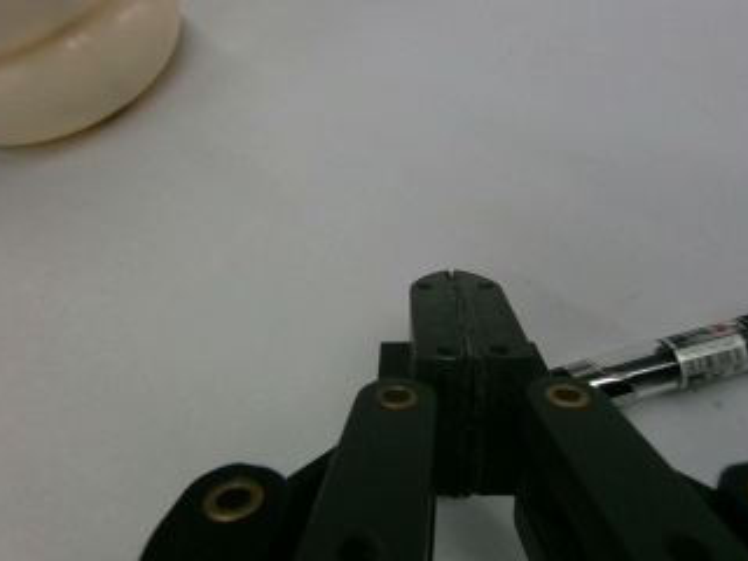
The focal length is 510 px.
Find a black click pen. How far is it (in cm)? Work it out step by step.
Position in the image: (683, 361)
Endpoints: (727, 323), (740, 372)
Span in the image = sqrt((740 - 727)**2 + (372 - 323)**2) = 51 px
Physical span ~ 1.1 cm
Depth = focal length * physical span / span in the image = 510 * 1.1 / 51 = 11.0 cm
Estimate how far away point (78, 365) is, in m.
0.136
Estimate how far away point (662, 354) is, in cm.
11.3
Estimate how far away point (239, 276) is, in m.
0.145
